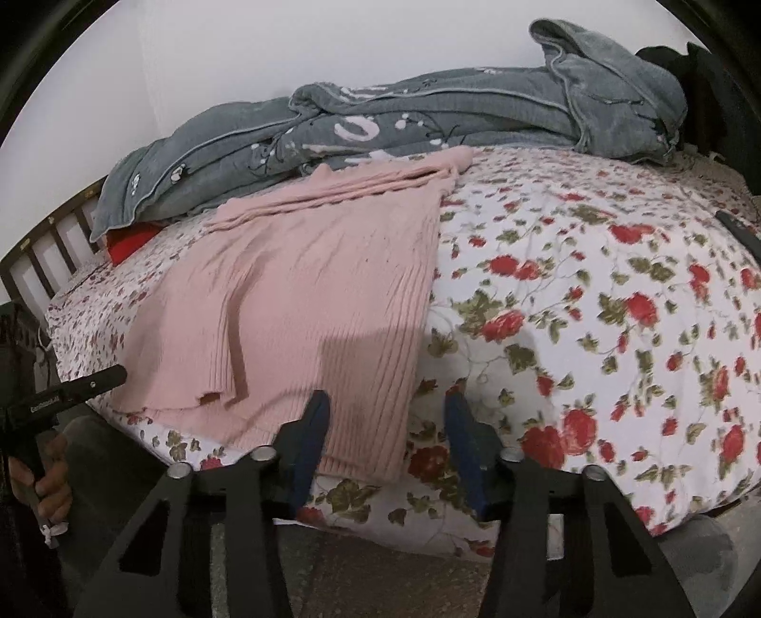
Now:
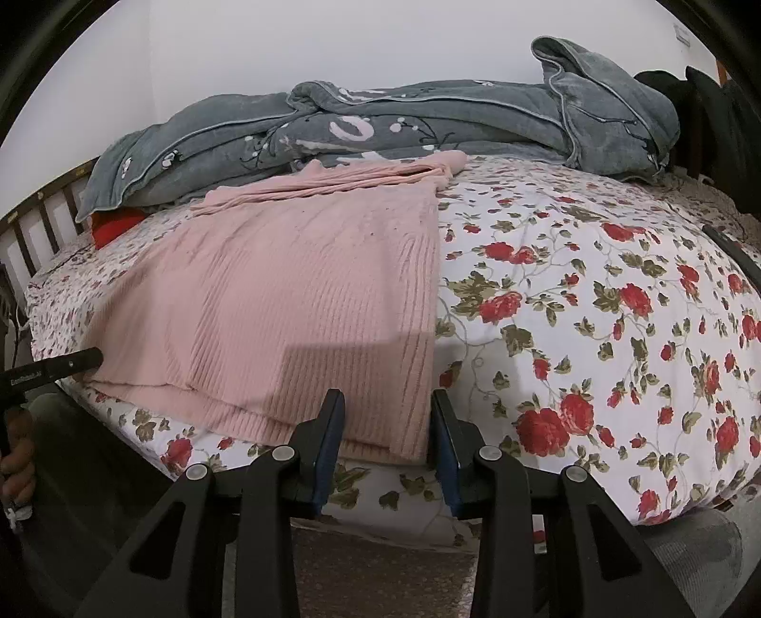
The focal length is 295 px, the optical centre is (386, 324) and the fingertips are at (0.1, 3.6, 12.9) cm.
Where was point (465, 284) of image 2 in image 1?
[470, 305]
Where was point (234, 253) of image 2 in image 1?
[246, 270]
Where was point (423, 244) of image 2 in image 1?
[426, 260]
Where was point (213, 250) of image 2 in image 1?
[226, 268]
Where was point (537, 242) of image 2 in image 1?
[542, 254]
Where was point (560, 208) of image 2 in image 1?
[566, 211]
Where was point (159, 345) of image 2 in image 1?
[180, 366]
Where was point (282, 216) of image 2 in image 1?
[292, 230]
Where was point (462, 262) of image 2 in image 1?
[466, 280]
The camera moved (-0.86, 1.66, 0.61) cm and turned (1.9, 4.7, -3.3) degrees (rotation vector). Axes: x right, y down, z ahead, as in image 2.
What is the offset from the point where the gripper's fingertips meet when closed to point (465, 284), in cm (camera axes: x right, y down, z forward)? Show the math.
In image 1: (470, 305)
Lens distortion: small
With the camera's turn undone = (470, 305) rotated by (-1.9, -4.7, 3.3) degrees = (445, 319)
Disparity in y = 319 - 284 = 35 px
Pixels from centre = 319 - 324 = -5 px
Depth = (focal length * move down - pixels from centre * move ahead) / disparity = (295 * 1.66 - (-5) * 0.61) / 35 = (489.7 - (-3.05)) / 35 = 492.75 / 35 = 14.1 cm
Right of the camera ~ 3.9 cm
Down from the camera ~ -2.0 cm
Offset = (right, down, depth) - fingertips = (3.9, -2.0, 14.1) - (0.1, 3.6, 12.9) = (3.8, -5.6, 1.2) cm
Between the fingers? no
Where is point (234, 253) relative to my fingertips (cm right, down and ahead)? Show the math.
In image 1: (246, 270)
Lens distortion: too large to triangulate
Depth by eye ~ 18.5 cm
Right of the camera ~ -10.8 cm
Down from the camera ~ -5.0 cm
Offset = (right, down, depth) - fingertips = (-10.8, -5.0, 18.5) - (0.1, 3.6, 12.9) = (-10.9, -8.6, 5.6) cm
Between the fingers? no
